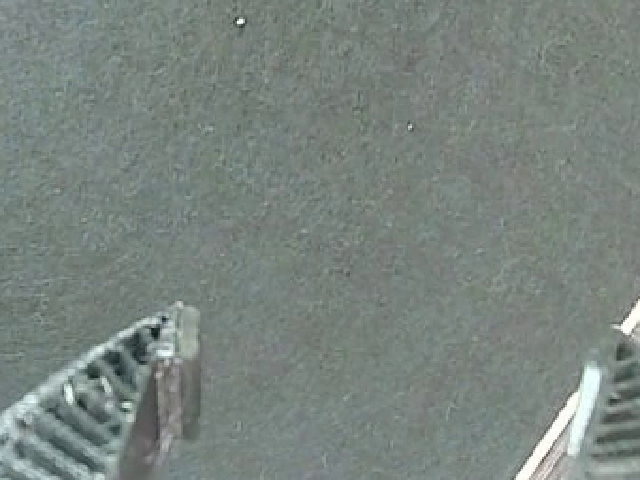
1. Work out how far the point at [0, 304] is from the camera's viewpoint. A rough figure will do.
9 in.
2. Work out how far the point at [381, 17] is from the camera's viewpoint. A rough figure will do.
9 in.
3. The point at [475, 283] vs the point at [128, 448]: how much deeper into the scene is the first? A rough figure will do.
6 in.
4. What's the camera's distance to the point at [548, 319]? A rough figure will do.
10 in.
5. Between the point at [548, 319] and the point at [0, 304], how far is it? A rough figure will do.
6 in.
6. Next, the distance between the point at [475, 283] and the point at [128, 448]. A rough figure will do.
6 in.
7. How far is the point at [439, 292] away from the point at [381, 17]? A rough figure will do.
3 in.
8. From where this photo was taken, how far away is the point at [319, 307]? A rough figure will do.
9 in.
